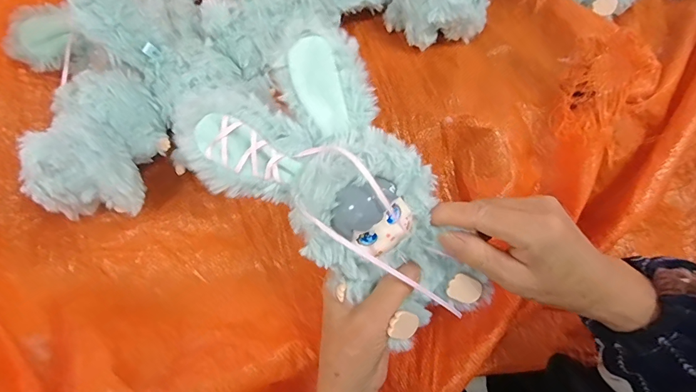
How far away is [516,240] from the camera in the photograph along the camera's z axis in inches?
9.48

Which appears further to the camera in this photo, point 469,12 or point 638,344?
point 469,12

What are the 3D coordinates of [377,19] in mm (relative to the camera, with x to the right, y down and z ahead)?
(34, -204, 452)

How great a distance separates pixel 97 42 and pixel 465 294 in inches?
14.35

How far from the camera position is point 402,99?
1.279 ft

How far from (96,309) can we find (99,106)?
6.79 inches

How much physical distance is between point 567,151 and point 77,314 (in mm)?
443

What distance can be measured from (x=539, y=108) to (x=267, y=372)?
0.349 meters

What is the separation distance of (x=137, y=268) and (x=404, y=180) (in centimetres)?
27.1

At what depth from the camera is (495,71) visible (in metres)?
0.408

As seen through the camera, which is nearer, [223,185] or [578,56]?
[223,185]

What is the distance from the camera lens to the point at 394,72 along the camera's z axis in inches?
16.11

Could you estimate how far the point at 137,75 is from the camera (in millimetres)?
372

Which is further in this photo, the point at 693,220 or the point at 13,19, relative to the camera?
the point at 693,220

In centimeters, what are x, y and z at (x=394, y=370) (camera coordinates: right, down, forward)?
(4.4, 16.8, 37.8)

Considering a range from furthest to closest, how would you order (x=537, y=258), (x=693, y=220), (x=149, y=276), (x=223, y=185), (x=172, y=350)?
(x=693, y=220) > (x=149, y=276) > (x=172, y=350) > (x=223, y=185) > (x=537, y=258)

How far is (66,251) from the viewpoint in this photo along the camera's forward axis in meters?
0.358

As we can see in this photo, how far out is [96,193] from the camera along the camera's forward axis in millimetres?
328

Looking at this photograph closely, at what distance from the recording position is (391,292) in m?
0.265

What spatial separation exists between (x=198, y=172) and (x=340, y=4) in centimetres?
26.5

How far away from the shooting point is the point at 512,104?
389mm

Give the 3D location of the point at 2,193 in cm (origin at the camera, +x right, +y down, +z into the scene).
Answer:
(-31.6, -0.3, 35.7)

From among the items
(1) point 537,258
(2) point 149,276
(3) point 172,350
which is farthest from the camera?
(2) point 149,276
